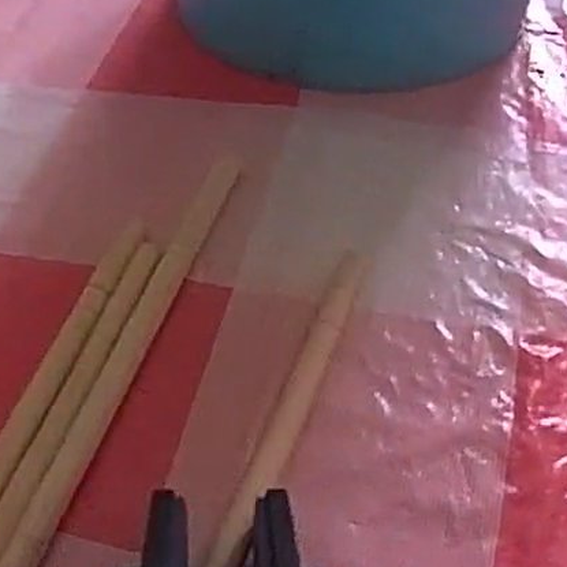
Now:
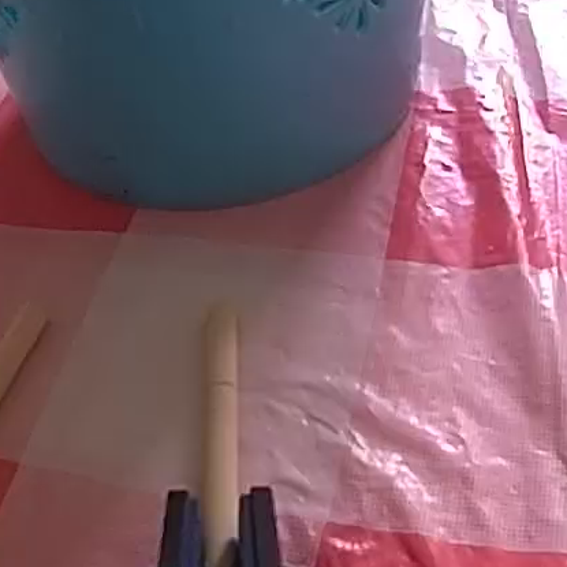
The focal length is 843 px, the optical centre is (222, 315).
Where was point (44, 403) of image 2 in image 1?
[248, 239]
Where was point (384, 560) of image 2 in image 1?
out of view
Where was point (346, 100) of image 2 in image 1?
[491, 8]
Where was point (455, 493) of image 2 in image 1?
out of view
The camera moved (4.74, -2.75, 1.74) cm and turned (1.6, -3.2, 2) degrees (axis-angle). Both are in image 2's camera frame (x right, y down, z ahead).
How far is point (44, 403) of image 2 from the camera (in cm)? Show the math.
Same point in image 1: (248, 239)
Lens distortion: small
Corrected for the turn = (248, 239) rotated by (-1.6, 3.2, -2) degrees = (293, 261)
Disparity in x = 293 - 44 = 249 px
Pixels from centre = 293 - 222 = 71 px
Depth = (focal length × move right - pixels from centre × move ahead) / disparity = (843 × 4.74 - 71 × 1.74) / 249 = (3995.82 - 123.54) / 249 = 3872.28 / 249 = 15.6 cm
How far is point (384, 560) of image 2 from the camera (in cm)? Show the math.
Same point in image 1: out of view, so can't triangulate
Depth by eye ≈ 12.4 cm
